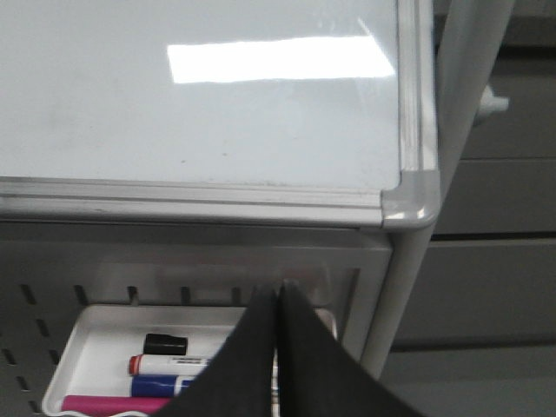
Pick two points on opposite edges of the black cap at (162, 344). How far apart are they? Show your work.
True size ≈ 3.3 cm
Endpoints: (143, 344), (187, 344)
Size in the image = 187 - 143 = 44 px
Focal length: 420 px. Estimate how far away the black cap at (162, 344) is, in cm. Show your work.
Distance = focal length * true size / size in the image = 420 * 3.3 / 44 = 31.5 cm
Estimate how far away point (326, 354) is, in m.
0.079
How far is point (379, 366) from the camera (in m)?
0.370
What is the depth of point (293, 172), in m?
0.231
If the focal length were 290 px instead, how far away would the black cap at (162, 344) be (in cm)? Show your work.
Distance = focal length * true size / size in the image = 290 * 3.3 / 44 = 21.8 cm
